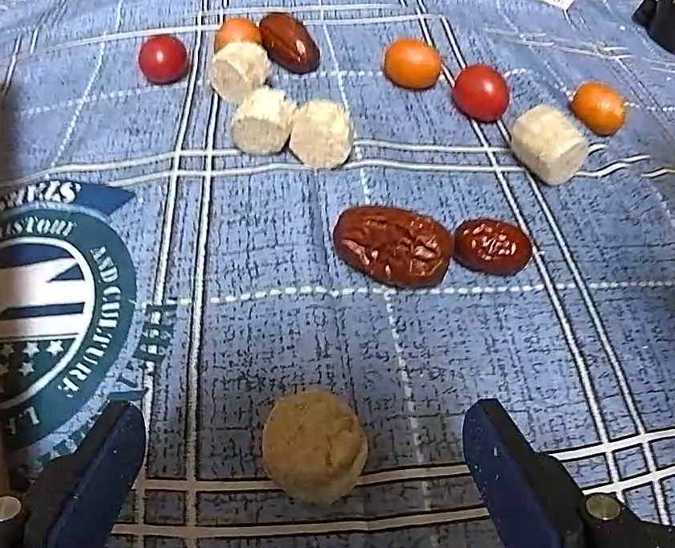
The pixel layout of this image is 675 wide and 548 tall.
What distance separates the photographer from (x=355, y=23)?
317 millimetres

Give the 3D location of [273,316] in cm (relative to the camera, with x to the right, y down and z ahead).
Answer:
(-2.3, 1.5, 17.5)

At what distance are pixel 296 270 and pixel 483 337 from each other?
2.92 inches

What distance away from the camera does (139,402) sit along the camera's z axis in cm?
15.2

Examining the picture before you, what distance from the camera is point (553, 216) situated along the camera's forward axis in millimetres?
215

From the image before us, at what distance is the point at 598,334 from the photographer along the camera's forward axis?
0.175m

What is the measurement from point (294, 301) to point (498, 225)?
0.085 meters

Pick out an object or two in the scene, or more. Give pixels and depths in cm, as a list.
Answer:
- tan chunk [314, 444]: 12.1 cm
- tablecloth [610, 358]: 16.9 cm

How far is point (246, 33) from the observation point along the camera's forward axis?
0.848 ft

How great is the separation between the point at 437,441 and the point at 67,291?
149 millimetres

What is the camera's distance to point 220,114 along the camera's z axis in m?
0.248

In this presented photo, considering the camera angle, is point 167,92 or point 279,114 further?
point 167,92

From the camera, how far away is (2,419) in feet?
0.466

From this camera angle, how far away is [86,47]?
299 mm

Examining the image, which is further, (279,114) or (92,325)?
(279,114)

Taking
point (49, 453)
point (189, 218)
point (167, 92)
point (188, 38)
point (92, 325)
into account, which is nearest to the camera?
point (49, 453)

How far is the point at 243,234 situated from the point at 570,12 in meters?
0.392

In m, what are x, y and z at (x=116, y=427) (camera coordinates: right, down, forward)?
(-0.044, 0.031, 0.089)
